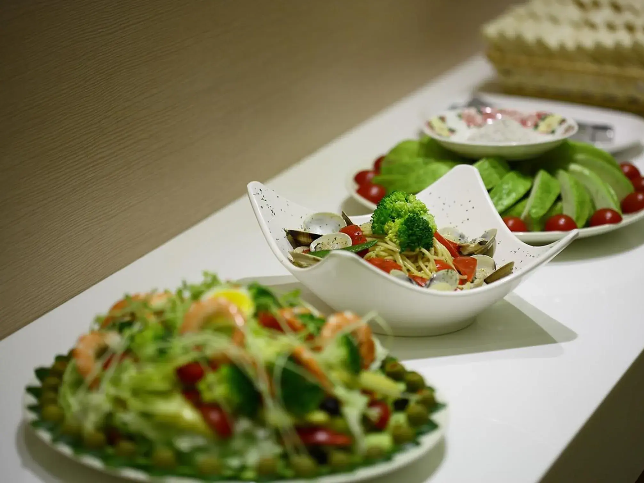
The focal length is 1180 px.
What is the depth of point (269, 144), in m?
1.20
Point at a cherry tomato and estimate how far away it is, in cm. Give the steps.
Pixel: (323, 437)
Edges: (297, 433), (352, 441)
Span in pixels = sqrt((352 - 297)**2 + (441 - 433)**2) = 56 px
Actual span ~ 3.3 cm
Depth = focal length * actual span / span in pixels = 1180 * 3.3 / 56 = 69.5 cm
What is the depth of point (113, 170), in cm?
99.5
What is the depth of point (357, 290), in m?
0.81
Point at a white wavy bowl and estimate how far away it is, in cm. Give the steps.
Pixel: (392, 291)
Edges: (275, 253), (562, 249)
Span in pixels = sqrt((562 - 275)**2 + (253 - 249)**2) = 287 px
Actual span ~ 20.5 cm
Depth = focal length * actual span / span in pixels = 1180 * 20.5 / 287 = 84.3 cm
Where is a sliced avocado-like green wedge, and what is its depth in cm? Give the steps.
Pixel: (607, 174)
Edges: (576, 153), (632, 192)
Span in pixels = sqrt((632 - 576)**2 + (192 - 153)**2) = 68 px
Actual span ~ 6.2 cm
Depth = focal length * actual span / span in pixels = 1180 * 6.2 / 68 = 107.6 cm
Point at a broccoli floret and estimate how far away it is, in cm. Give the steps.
Pixel: (230, 390)
Edges: (203, 377), (258, 404)
Span in pixels = sqrt((258 - 203)**2 + (404 - 377)**2) = 61 px
Actual span ~ 3.6 cm
Depth = focal length * actual span / span in pixels = 1180 * 3.6 / 61 = 69.6 cm
